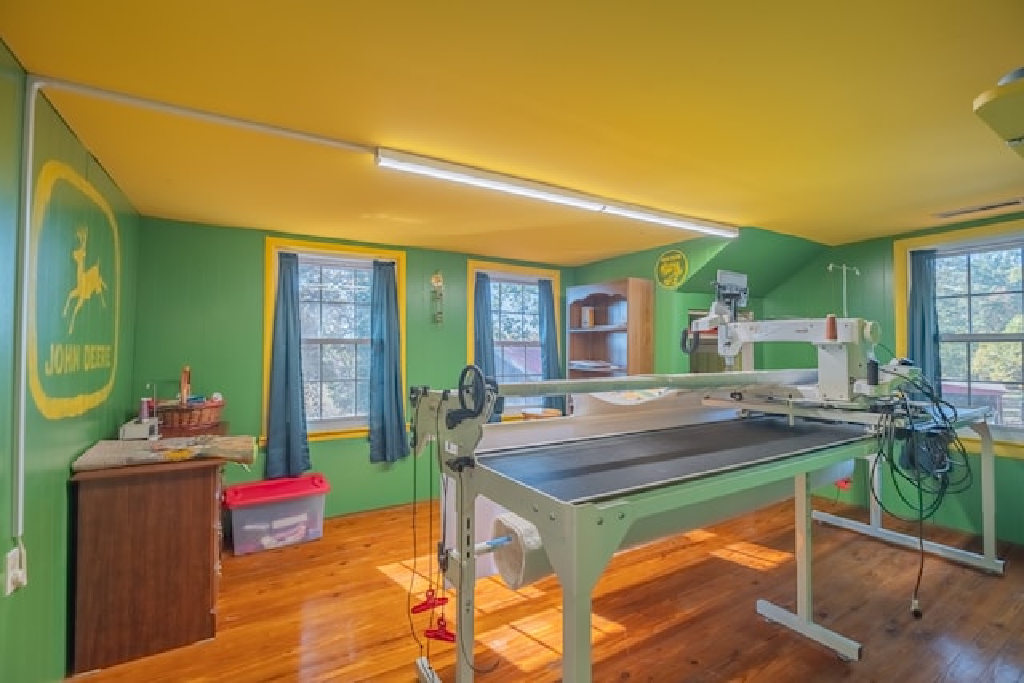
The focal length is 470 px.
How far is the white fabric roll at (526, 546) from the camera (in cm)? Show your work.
Edge pixels: (503, 513), (529, 584)
True size ≈ 26.4 cm
Size in the image = √((529 - 503)² + (584 - 513)²) = 76 px
Distance = focal length × true size / size in the image = 470 × 26.4 / 76 = 163.3 cm
